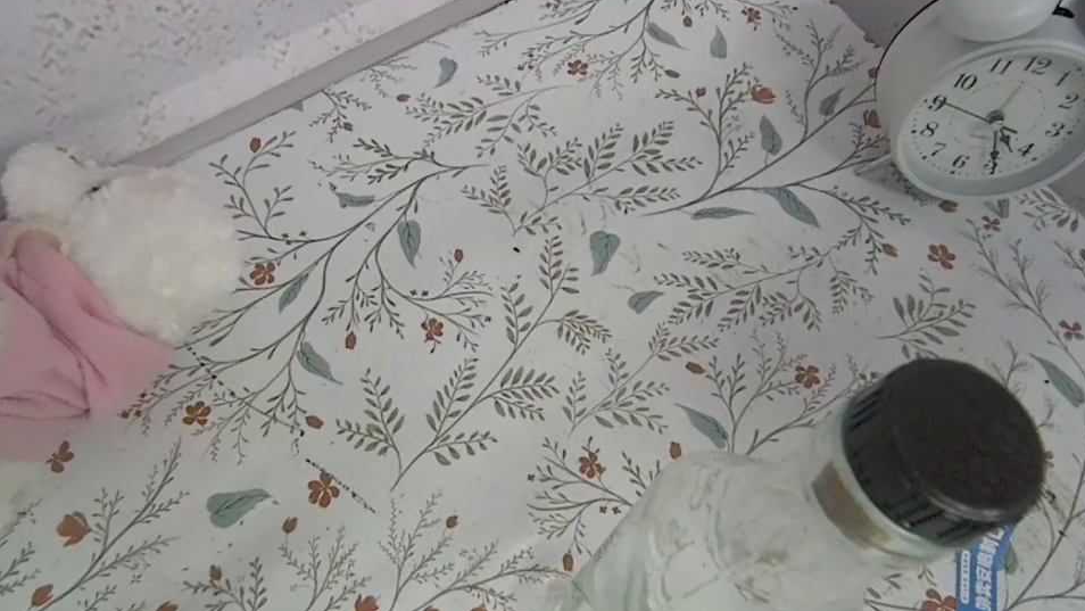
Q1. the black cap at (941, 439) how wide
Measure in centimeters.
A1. 3.0 cm

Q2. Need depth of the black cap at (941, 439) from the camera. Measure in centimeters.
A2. 12.6 cm

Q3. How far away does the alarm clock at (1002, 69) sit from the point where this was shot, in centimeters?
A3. 40.9 cm

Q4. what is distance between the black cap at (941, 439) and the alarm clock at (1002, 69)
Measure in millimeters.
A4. 394 mm

